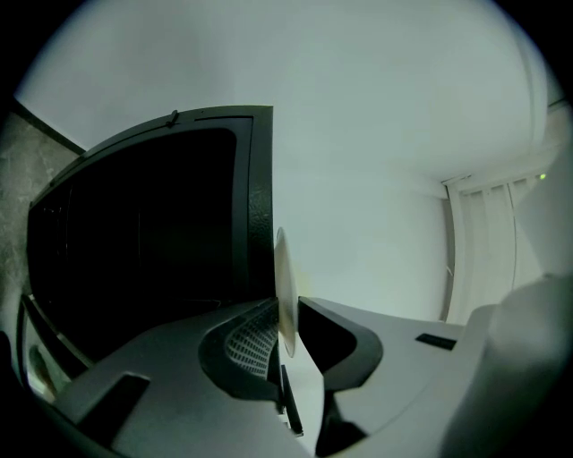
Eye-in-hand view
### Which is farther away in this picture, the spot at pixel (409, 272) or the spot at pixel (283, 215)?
The spot at pixel (409, 272)

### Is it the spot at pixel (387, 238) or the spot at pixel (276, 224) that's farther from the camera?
The spot at pixel (387, 238)

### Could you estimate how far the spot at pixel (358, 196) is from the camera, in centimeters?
64.2 cm

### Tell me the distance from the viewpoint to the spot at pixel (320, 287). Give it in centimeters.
57.0 cm

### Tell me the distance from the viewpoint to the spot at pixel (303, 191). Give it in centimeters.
59.7 cm

